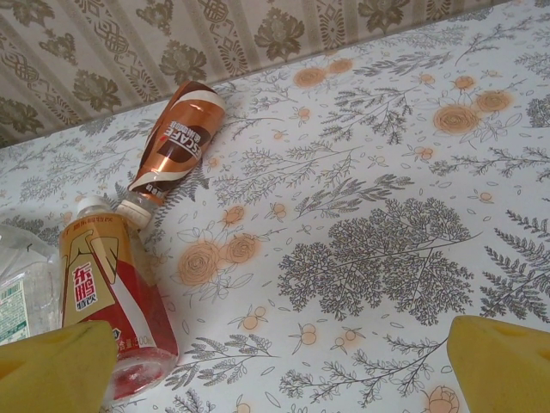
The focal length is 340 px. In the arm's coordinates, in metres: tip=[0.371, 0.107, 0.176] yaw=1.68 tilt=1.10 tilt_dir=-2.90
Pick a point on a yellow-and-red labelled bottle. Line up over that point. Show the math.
Yellow-and-red labelled bottle: pixel (109, 286)
Where the gripper would land: (345, 403)
Gap right in the picture ≈ -0.150 m
Gap up in the picture ≈ 0.073 m
Picture right, in the arm's axes = (cos(yaw), sin(yaw)) = (cos(1.68), sin(1.68)) = (-0.109, 0.994)
Picture up, in the arm's axes = (-sin(yaw), cos(yaw)) = (-0.994, -0.109)
Move = gap right × picture right + gap up × picture up = -0.150 × (-0.109, 0.994) + 0.073 × (-0.994, -0.109) = (-0.056, -0.157) m
Target = tip + move = (0.371, 0.107) + (-0.056, -0.157) = (0.315, -0.050) m
Distance to move = √((-0.056)² + (-0.157)²) = 0.167 m
Lined up before moving (within 0.02 m)? 0.167 ≥ 0.02, so no
